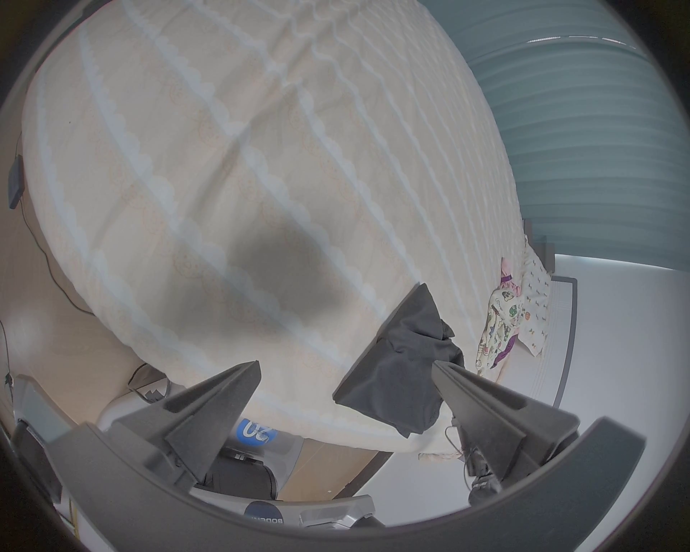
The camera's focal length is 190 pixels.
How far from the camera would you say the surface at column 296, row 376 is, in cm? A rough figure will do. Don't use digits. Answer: Seventeen centimetres.
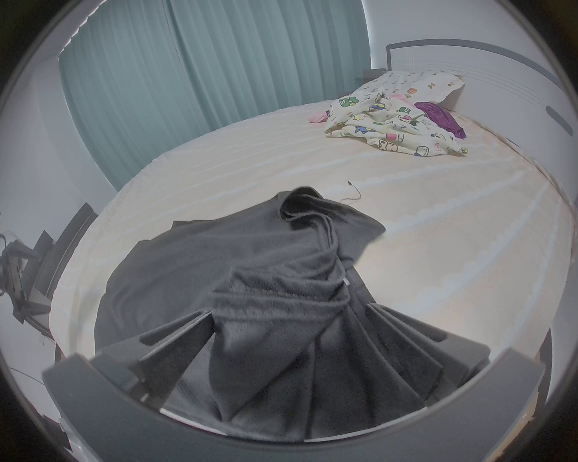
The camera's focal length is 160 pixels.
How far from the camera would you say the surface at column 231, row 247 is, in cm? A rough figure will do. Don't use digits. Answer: Thirteen centimetres.
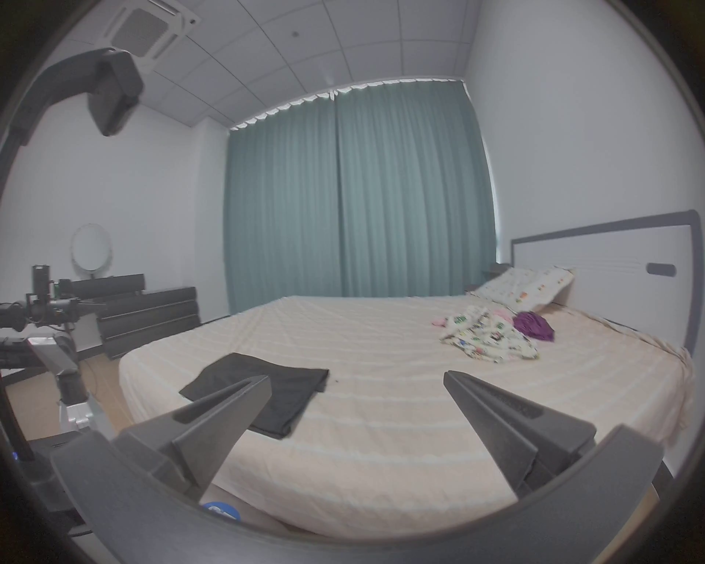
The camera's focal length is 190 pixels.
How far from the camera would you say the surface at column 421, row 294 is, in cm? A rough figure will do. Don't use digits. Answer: One hundred eighty-five centimetres.
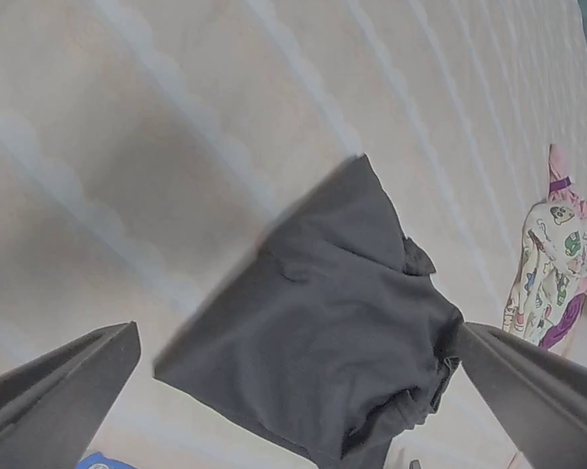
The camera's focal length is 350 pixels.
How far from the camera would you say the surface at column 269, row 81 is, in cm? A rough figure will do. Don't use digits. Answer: Twenty centimetres.
